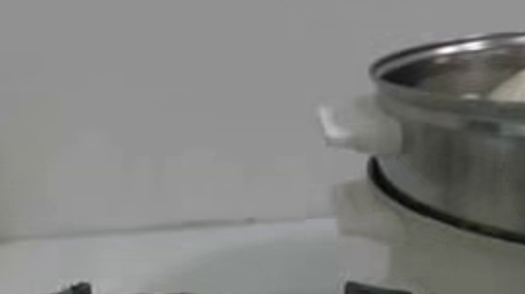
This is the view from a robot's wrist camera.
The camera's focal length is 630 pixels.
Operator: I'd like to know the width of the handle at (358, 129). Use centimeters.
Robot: My estimate is 5.0 cm.
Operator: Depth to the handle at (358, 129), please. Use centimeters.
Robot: About 38.9 cm.
